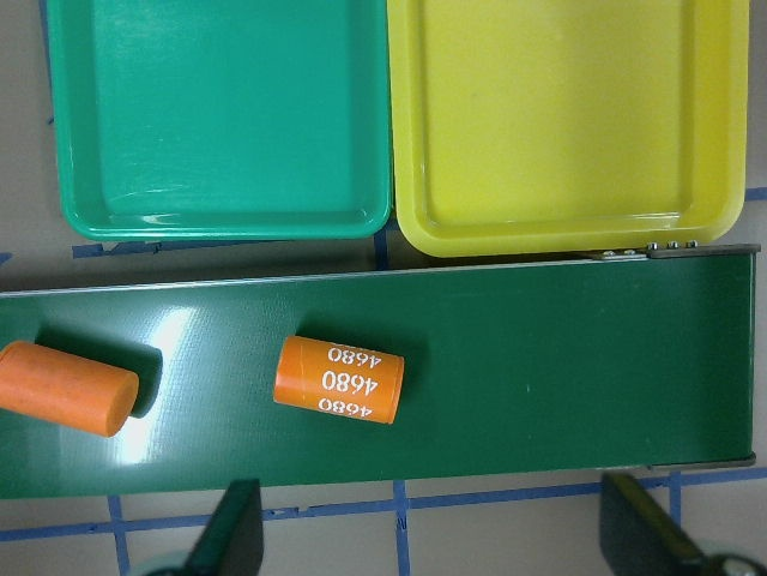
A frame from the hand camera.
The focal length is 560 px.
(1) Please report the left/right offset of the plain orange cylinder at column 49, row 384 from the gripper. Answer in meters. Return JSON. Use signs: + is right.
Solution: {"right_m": -0.239}
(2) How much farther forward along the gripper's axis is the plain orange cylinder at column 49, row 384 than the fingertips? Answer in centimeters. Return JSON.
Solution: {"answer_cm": 21.2}
